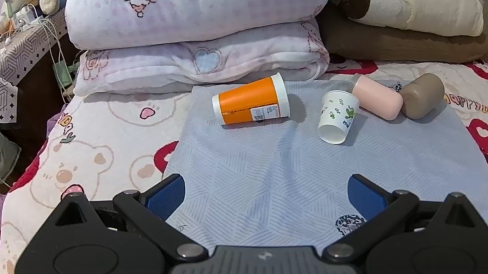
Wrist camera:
In this image, is the white cup at pixel (339,105) narrower than 90 mm? Return a boolean. true
Before I pick it up, is the orange cup at pixel (263,99) wider than 30 mm? Return a boolean. true
distance camera the blue-grey cloth at pixel (265,184)
Use mm. 389 mm
How long is the white cup at pixel (339,105), measured along its longest visible side (mm)? 98 mm
Looking at this picture, how long is the orange cup at pixel (263,99) (mm)? 135 mm
